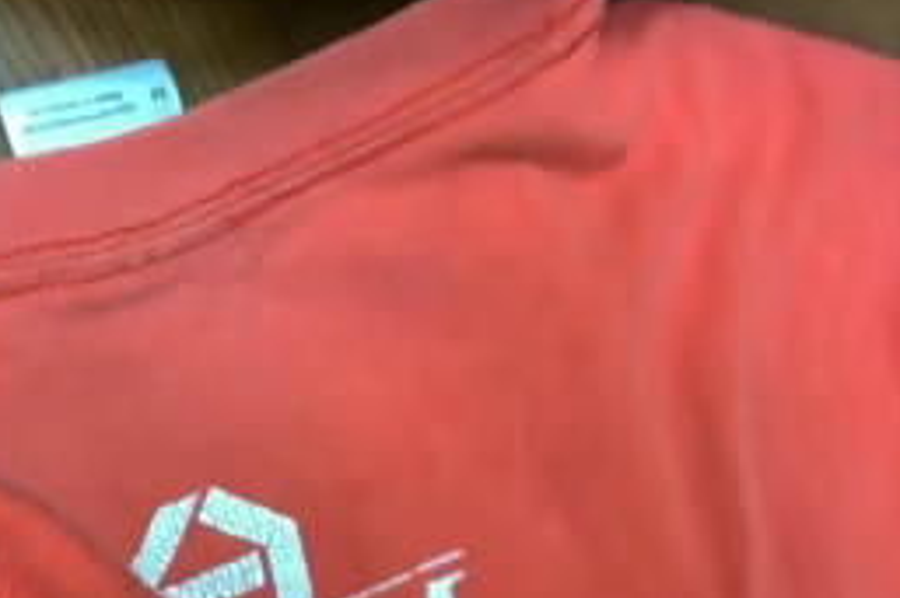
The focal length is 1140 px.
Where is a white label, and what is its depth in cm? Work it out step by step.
Position in the image: (68, 113)
Opposite edges: (6, 126), (177, 89)
Size in the image = √((177 - 6)² + (126 - 89)²) = 175 px
Physical size ≈ 3.2 cm
Depth = focal length × physical size / size in the image = 1140 × 3.2 / 175 = 20.8 cm
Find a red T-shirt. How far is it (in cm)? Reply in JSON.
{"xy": [737, 463], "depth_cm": 24.2}
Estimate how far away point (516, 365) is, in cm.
22.2
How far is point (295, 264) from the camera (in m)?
0.206
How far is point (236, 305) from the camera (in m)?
0.202
